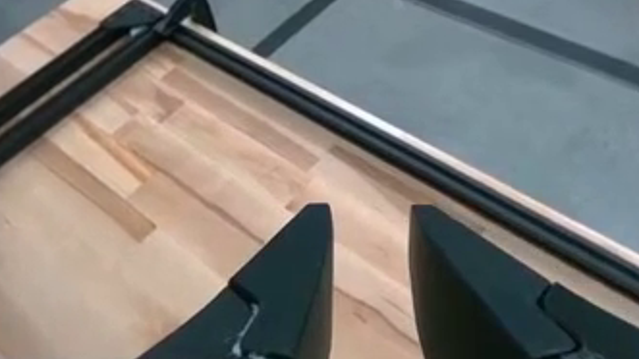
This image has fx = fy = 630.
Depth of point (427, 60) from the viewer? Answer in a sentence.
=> It's about 1.93 meters away.
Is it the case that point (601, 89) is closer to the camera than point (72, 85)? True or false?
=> false
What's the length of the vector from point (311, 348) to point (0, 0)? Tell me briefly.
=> Just about 2.78 meters.
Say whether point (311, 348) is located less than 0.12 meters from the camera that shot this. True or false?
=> true
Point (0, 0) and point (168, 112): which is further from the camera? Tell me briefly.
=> Probably point (0, 0).
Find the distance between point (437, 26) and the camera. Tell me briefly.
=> Looks like 2.03 meters.
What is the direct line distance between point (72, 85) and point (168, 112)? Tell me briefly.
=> About 0.13 meters.
